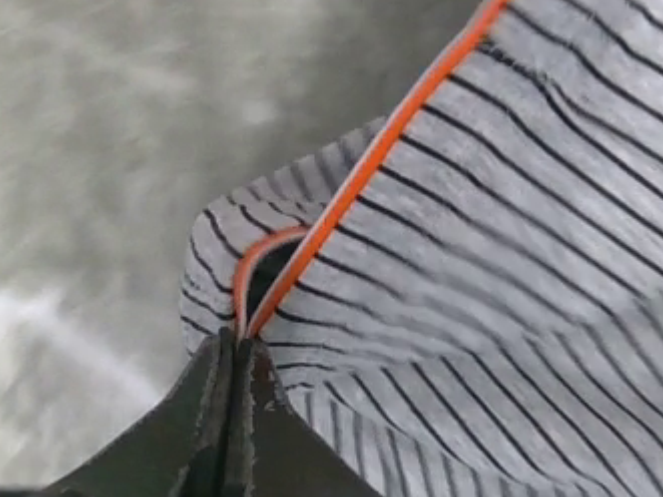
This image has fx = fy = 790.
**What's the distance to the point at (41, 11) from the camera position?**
It's roughly 185 mm from the lens.

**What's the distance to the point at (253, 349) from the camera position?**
It's roughly 138 mm from the lens.

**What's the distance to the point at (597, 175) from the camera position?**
It's roughly 181 mm from the lens.

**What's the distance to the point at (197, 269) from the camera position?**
It's roughly 184 mm from the lens.

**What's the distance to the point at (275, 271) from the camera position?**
It's roughly 178 mm from the lens.

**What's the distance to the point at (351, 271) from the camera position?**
It's roughly 181 mm from the lens.

